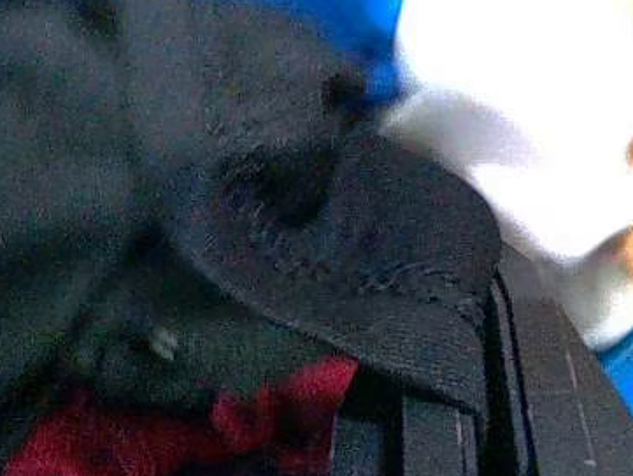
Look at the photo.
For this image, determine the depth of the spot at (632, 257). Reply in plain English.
The spot at (632, 257) sits 11.1 cm from the camera.

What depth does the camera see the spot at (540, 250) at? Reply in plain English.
The photo places the spot at (540, 250) at a depth of 10.5 cm.

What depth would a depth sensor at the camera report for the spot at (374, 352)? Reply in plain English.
The depth at the spot at (374, 352) is 7.2 cm.

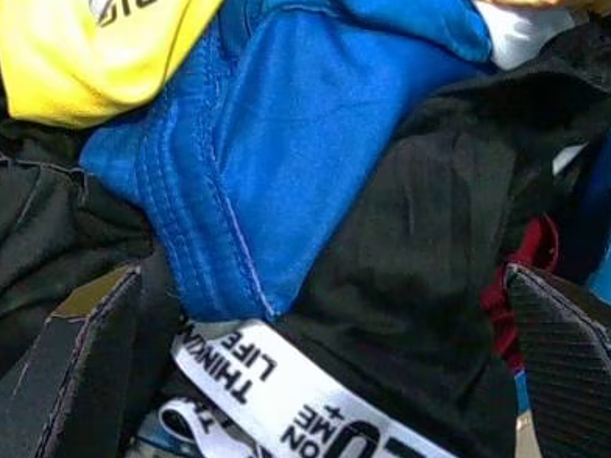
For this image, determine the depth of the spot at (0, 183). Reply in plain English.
The spot at (0, 183) sits 20.5 cm from the camera.

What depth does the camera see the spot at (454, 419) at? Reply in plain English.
The photo places the spot at (454, 419) at a depth of 22.0 cm.

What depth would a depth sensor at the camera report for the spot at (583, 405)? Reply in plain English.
The depth at the spot at (583, 405) is 9.0 cm.

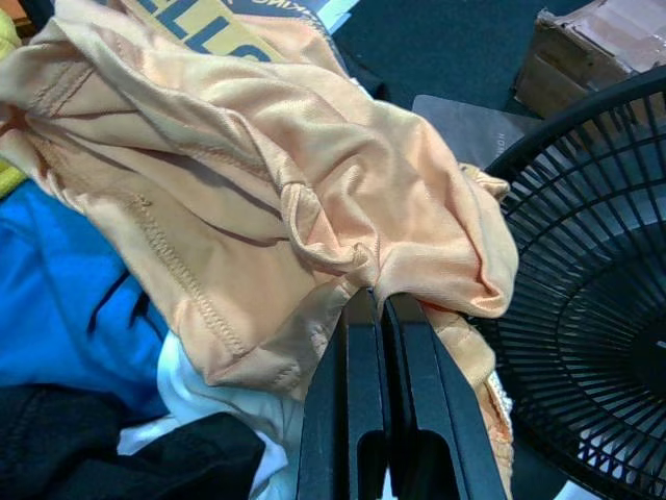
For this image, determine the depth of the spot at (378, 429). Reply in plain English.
The spot at (378, 429) sits 6.7 cm from the camera.

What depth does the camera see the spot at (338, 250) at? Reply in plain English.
The photo places the spot at (338, 250) at a depth of 11.0 cm.

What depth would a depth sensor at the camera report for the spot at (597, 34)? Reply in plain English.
The depth at the spot at (597, 34) is 73.4 cm.

